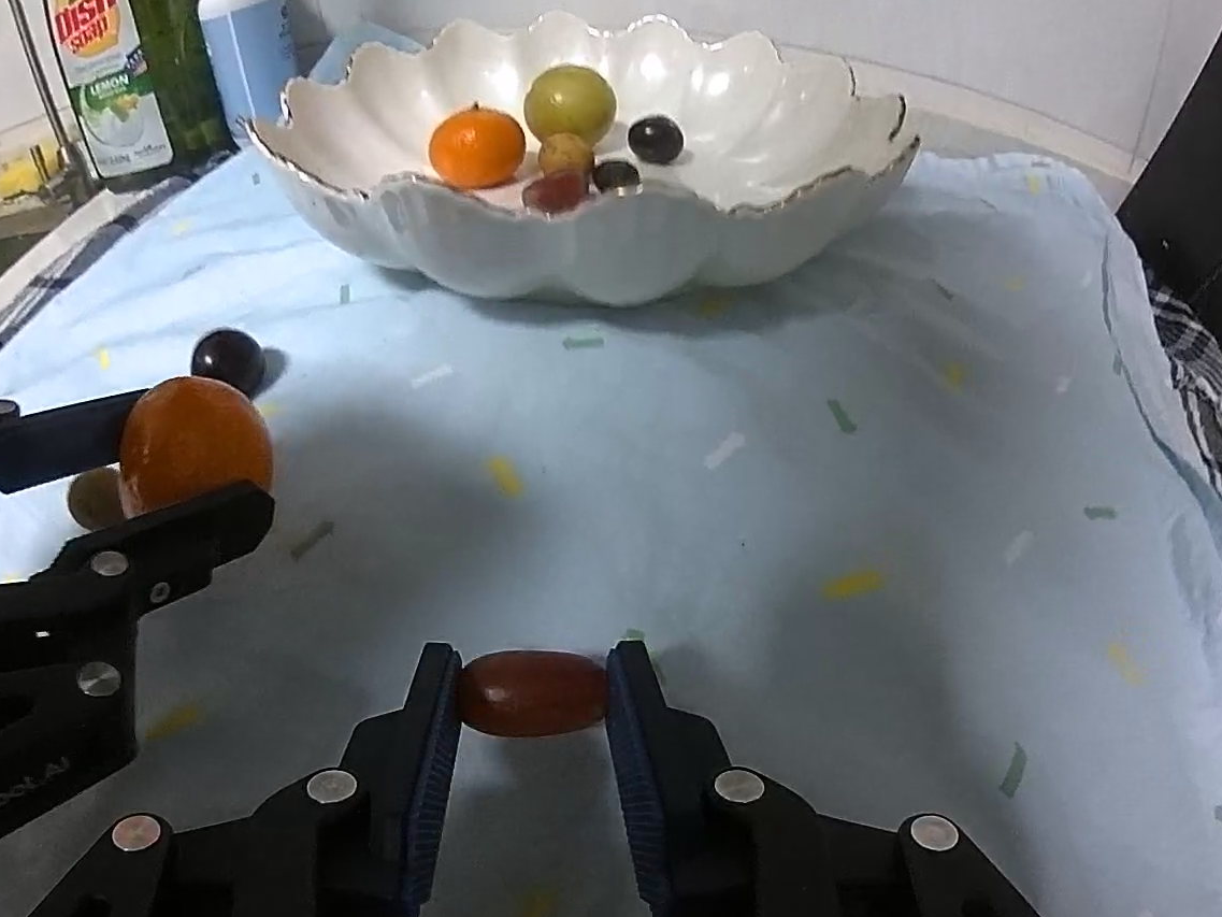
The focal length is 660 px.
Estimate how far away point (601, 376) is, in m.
0.209
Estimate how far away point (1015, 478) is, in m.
0.172
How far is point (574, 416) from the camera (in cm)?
19.9
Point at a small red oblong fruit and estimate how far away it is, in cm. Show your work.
Position in the image: (534, 692)
Endpoints: (532, 650), (532, 738)
Span in pixels = 738 − 650 = 88 px
Actual span ≈ 1.6 cm
Distance from the camera = focal length × actual span ÷ span in pixels = 660 × 1.6 ÷ 88 = 12.0 cm
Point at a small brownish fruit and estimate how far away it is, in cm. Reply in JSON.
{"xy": [92, 497], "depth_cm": 17.3}
